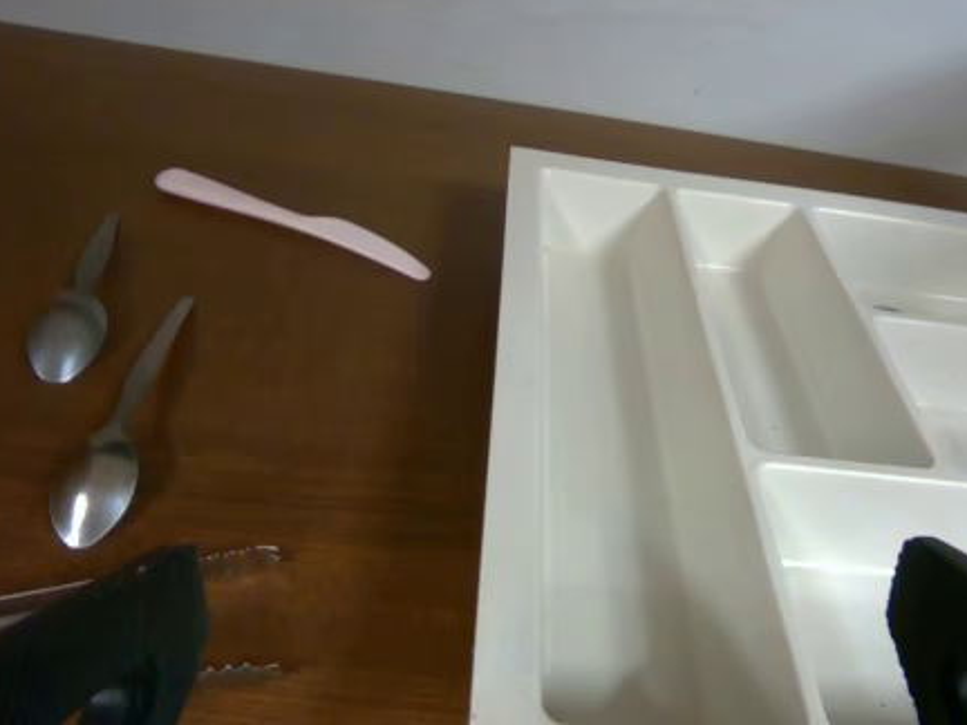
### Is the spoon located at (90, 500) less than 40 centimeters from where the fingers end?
Yes.

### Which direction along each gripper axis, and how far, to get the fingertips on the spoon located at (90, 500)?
Left: 16.0 centimeters / down: 9.3 centimeters / forward: 12.6 centimeters.

